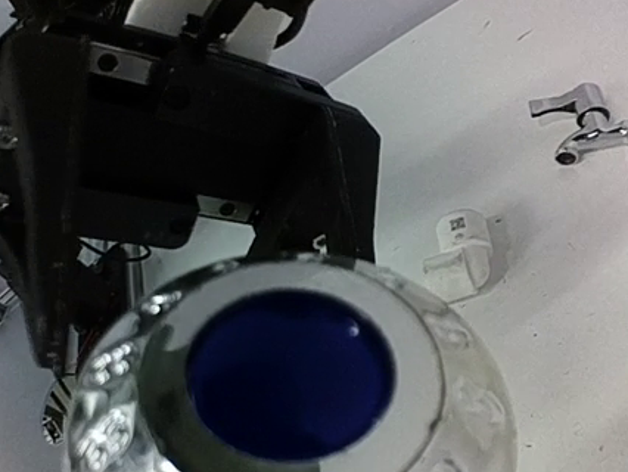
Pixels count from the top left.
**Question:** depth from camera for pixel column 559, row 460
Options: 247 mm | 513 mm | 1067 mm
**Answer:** 247 mm

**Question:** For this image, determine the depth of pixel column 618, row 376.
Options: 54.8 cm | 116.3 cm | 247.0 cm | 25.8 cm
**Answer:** 25.8 cm

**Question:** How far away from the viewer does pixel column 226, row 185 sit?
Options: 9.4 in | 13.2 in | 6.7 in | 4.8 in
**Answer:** 6.7 in

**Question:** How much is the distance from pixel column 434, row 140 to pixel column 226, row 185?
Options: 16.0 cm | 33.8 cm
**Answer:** 33.8 cm

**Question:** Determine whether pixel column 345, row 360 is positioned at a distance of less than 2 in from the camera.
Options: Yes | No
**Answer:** No

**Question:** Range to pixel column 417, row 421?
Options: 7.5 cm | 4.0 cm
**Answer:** 7.5 cm

